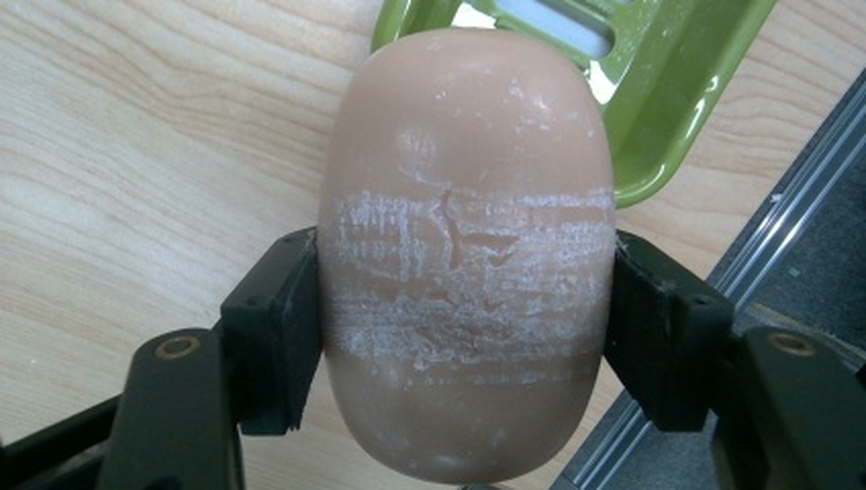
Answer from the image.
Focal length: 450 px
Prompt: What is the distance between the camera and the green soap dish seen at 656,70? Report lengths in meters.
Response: 0.142

